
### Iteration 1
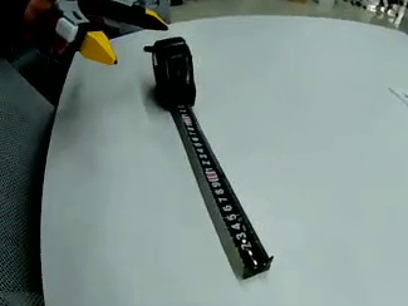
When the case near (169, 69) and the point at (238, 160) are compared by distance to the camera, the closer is the point at (238, 160).
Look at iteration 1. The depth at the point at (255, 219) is 22.9 cm.

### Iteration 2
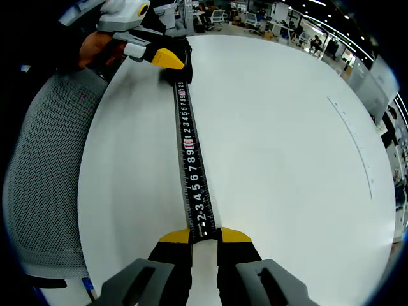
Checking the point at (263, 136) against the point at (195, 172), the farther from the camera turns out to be the point at (263, 136).
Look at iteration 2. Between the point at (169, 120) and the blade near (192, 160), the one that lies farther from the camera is the point at (169, 120).

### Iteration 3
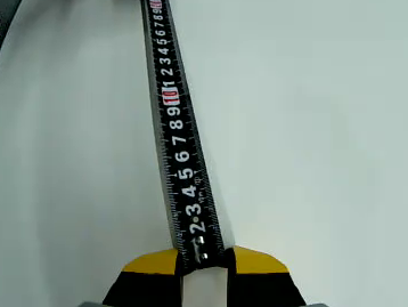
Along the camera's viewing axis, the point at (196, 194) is 12.1 cm out.
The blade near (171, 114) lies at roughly 13.3 cm from the camera.
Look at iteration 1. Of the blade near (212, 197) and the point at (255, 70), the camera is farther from the point at (255, 70).

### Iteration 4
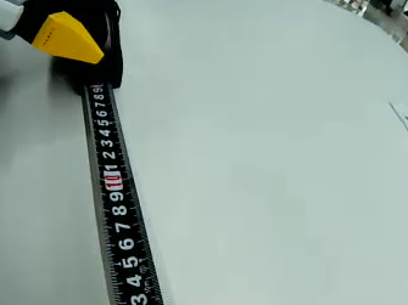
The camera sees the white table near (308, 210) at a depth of 17.2 cm.
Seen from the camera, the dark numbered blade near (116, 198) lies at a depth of 13.0 cm.

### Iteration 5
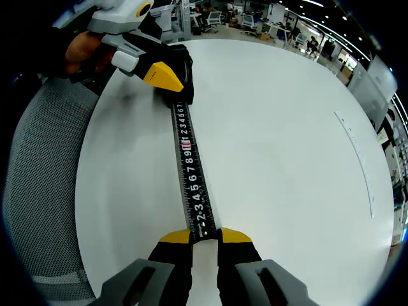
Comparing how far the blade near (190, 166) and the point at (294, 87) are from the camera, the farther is the point at (294, 87).
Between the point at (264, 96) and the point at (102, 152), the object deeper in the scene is the point at (264, 96).
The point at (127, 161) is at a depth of 15.7 cm.
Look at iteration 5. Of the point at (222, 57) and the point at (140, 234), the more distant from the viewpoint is the point at (222, 57).

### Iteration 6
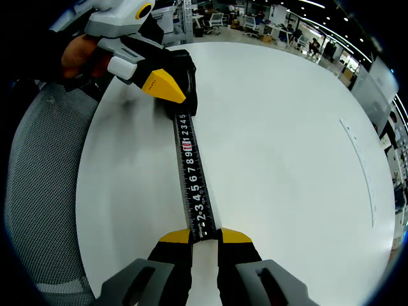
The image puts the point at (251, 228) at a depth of 12.7 cm.
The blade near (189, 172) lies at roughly 13.0 cm from the camera.
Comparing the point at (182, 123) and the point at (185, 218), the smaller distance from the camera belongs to the point at (185, 218).
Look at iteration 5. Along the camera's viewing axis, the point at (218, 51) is 27.6 cm out.
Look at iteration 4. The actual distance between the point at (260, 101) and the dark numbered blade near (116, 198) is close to 15.3 cm.
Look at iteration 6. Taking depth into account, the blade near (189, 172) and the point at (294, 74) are 39.4 cm apart.
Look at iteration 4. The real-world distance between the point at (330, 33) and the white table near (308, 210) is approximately 37.6 cm.
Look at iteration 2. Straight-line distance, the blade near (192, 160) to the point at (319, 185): 18.4 cm.
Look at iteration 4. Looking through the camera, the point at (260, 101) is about 22.5 cm away.
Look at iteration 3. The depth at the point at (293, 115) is 15.6 cm.
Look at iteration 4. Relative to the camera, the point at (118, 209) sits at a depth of 12.6 cm.
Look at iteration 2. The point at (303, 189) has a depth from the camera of 14.2 cm.
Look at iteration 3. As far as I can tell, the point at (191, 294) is 12.7 cm from the camera.
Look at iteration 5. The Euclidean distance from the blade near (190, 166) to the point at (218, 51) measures 34.1 cm.
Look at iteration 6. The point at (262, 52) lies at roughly 30.2 cm from the camera.
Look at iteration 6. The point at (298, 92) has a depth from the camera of 22.2 cm.
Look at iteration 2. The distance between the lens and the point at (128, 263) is 11.1 cm.
